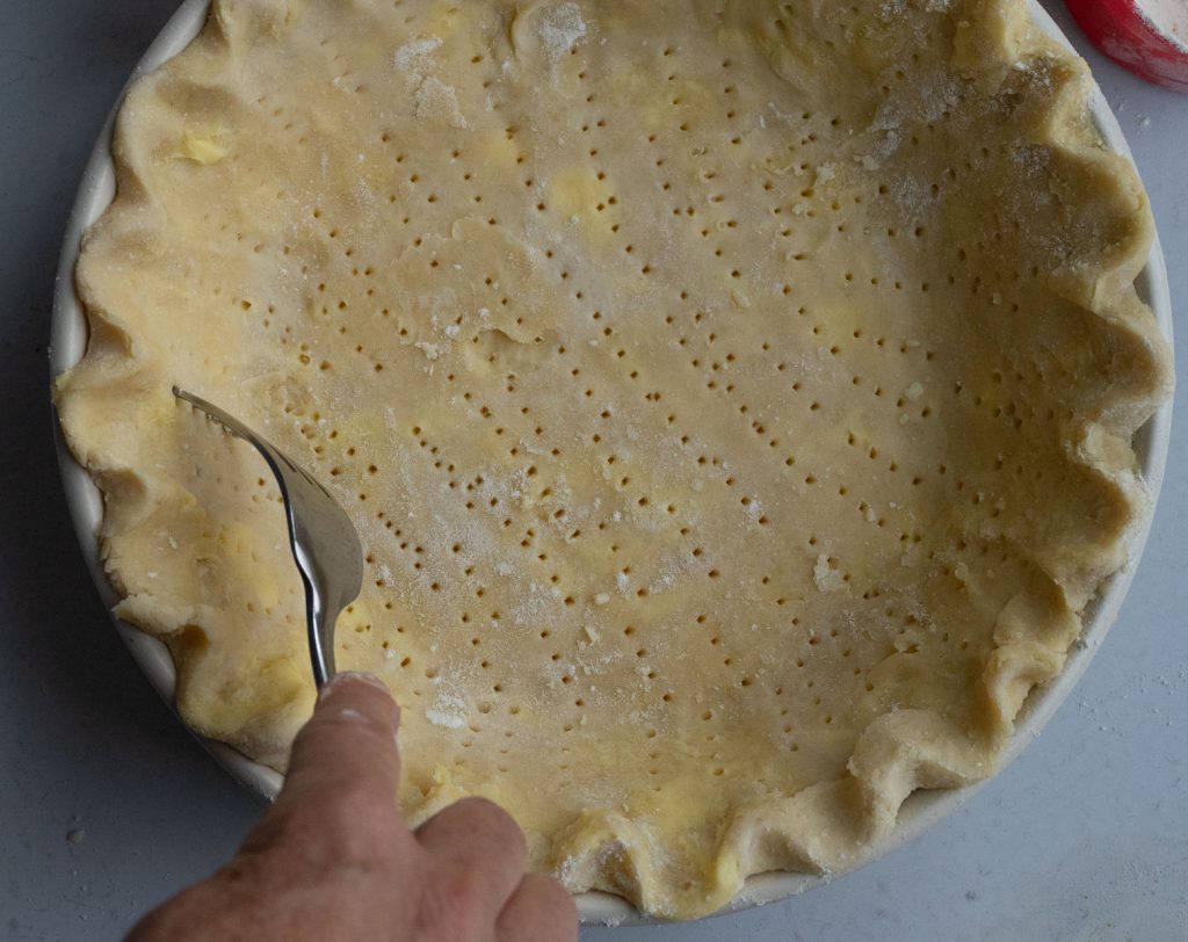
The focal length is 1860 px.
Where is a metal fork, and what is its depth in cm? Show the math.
Position in the image: (306, 541)
Endpoints: (176, 386), (333, 674)
Size in the image = √((333 − 176)² + (674 − 386)²) = 328 px
True size ≈ 7.8 cm
Distance from the camera = focal length × true size ÷ size in the image = 1860 × 7.8 ÷ 328 = 44.2 cm
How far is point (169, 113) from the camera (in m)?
0.47
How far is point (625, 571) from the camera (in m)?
0.49
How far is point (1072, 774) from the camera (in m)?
0.53
